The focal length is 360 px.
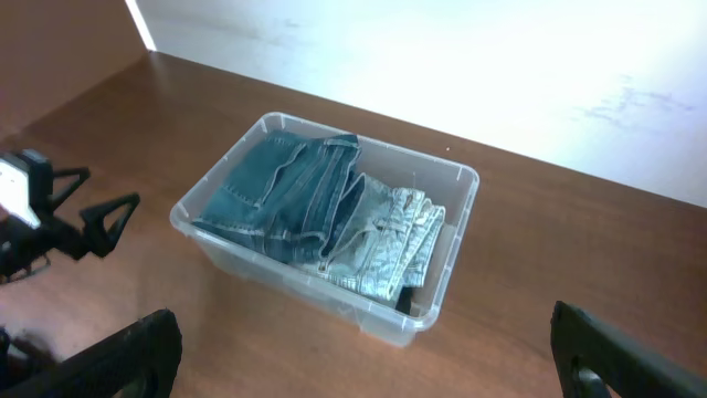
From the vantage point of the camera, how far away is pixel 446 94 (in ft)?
2.505

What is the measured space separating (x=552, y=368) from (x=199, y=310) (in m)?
0.565

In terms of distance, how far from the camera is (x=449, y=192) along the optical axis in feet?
1.970

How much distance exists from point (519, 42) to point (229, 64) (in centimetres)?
74.3

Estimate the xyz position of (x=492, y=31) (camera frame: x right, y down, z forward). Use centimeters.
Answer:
(25.3, -29.6, 63.6)

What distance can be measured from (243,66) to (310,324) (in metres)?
0.739

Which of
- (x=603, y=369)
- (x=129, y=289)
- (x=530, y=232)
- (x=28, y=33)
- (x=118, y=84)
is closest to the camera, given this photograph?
(x=603, y=369)

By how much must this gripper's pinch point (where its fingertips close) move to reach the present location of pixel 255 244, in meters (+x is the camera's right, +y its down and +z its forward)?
(-0.128, 0.030, 0.393)

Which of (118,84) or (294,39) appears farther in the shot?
(118,84)

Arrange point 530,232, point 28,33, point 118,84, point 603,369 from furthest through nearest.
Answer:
point 118,84 → point 28,33 → point 530,232 → point 603,369

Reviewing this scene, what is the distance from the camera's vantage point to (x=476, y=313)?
0.549 meters

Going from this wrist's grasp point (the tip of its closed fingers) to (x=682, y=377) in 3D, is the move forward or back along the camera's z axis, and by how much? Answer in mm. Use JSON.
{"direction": "back", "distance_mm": 37}

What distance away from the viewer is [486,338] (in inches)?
20.61

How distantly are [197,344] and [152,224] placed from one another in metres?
0.259

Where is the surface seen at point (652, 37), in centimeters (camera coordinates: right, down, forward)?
(45.8, -24.3, 53.9)

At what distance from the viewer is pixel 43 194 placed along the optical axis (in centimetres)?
40.6

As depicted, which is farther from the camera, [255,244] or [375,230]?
[375,230]

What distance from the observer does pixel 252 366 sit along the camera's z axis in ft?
1.644

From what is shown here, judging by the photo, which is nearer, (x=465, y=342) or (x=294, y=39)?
(x=465, y=342)

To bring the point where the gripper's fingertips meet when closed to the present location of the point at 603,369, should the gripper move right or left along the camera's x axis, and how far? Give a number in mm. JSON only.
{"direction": "right", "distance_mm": 48}

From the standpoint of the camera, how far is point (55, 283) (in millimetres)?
586

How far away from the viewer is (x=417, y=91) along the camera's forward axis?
0.792m

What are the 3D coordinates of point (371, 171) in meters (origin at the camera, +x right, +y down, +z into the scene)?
(0.039, -0.046, 0.646)

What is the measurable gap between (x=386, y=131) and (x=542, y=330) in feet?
2.529

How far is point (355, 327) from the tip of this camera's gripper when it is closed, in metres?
0.470

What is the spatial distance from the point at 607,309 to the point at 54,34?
128.7 cm

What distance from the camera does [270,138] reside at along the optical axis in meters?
0.616
